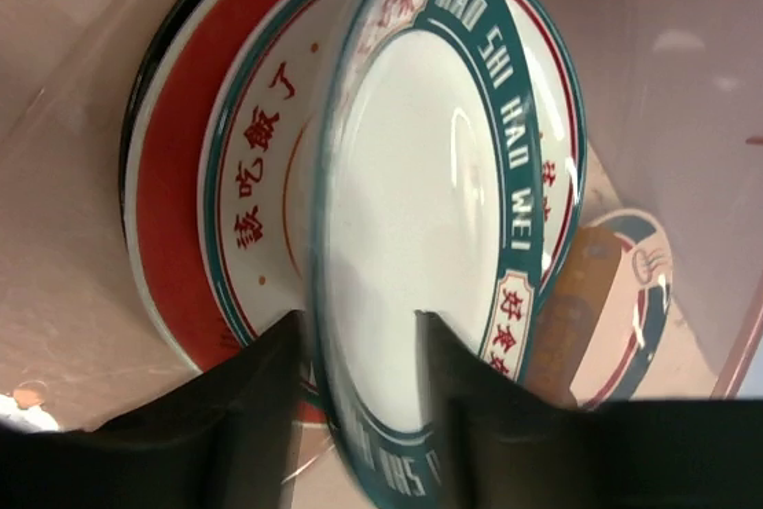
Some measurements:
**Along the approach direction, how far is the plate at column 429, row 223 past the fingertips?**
about 5 centimeters

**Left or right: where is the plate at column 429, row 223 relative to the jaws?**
right

